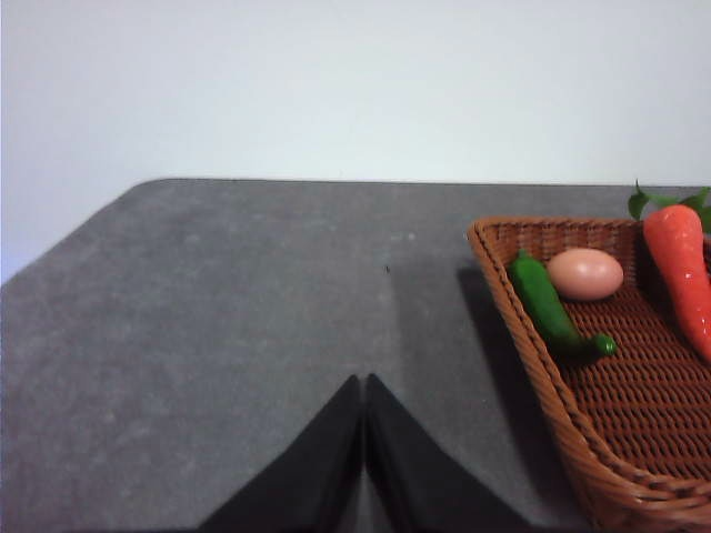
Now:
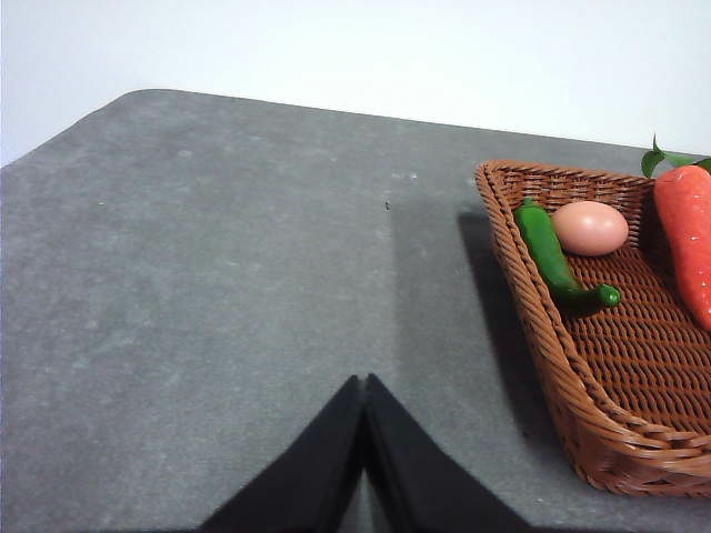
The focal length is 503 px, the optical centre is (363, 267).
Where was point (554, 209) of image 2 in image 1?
[549, 258]
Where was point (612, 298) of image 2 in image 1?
[608, 347]
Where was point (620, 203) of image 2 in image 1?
[613, 246]
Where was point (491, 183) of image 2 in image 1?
[483, 242]
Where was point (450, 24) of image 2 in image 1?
[432, 92]
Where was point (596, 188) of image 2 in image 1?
[586, 234]
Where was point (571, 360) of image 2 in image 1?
[572, 415]
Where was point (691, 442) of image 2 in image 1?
[697, 490]
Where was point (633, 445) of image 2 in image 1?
[640, 498]
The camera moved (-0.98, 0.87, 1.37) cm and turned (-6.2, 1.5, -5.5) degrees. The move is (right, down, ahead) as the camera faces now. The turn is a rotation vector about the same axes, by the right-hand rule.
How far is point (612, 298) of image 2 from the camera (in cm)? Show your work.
Match in image 1: (608, 347)
Lens distortion: small
With the camera's turn undone = (608, 347) rotated by (6.2, -1.5, 5.5) degrees = (583, 313)
Disparity in x = 583 - 612 = -29 px
Pixels from centre = 583 - 363 = 220 px
Depth = (focal length · move right - pixels from centre · move ahead) / disparity = (503 · (-0.98) - 220 · 1.37) / (-29) = (-492.94 - 301.4) / (-29) = -794.34 / (-29) = 27.4 cm
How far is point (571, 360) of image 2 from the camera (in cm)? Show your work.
Match in image 1: (572, 415)
Lens distortion: small
With the camera's turn undone = (572, 415) rotated by (6.2, -1.5, 5.5) degrees = (539, 374)
Disparity in x = 539 - 571 = -32 px
Pixels from centre = 539 - 363 = 176 px
Depth = (focal length · move right - pixels from centre · move ahead) / disparity = (503 · (-0.98) - 176 · 1.37) / (-32) = (-492.94 - 241.12) / (-32) = -734.06 / (-32) = 22.9 cm
